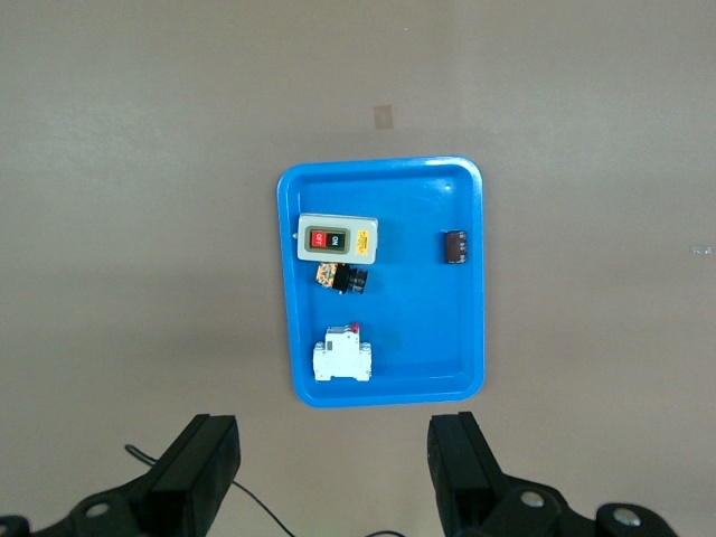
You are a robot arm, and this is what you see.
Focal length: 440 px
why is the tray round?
it isn't, it's rectangular with rounded corners
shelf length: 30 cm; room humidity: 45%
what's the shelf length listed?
the shelf length is listed as 30 cm.
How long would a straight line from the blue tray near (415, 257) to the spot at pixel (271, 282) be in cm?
Roughly 20.3cm in a straight line.
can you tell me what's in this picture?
a blue tray holding a few small electrical parts sits on a plain grayish-tan surface, with two black gripper fingers at the bottom edge.
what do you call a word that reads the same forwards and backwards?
it's called a palindrome.
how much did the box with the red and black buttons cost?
can't tell from a photo
